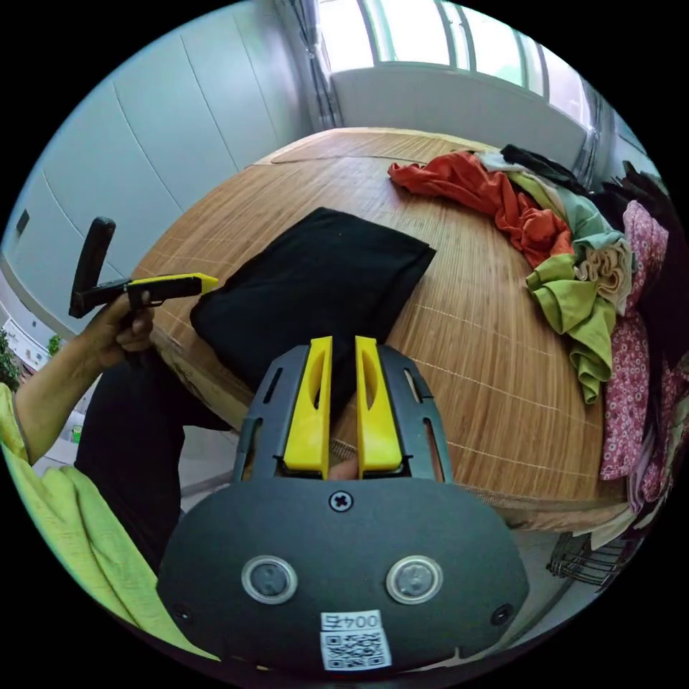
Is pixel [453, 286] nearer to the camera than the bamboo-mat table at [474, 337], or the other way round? the bamboo-mat table at [474, 337]
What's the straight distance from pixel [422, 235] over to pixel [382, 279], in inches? 8.7 inches
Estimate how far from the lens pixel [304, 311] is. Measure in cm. 33.5 centimetres
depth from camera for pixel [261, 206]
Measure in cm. 61.9 centimetres
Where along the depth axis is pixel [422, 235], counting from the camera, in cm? 42.6 centimetres
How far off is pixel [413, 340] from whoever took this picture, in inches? 12.5 inches
